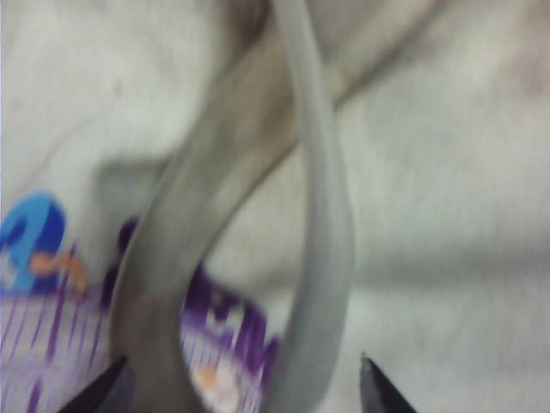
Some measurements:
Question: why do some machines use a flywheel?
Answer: To store rotational energy and smooth out speed

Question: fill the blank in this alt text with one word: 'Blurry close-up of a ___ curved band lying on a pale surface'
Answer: Grey

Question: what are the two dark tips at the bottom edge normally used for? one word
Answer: Gripping

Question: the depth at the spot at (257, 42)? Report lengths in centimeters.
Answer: 13.4 centimetres

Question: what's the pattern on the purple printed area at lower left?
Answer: It has darker purple stripes over a lighter purple.

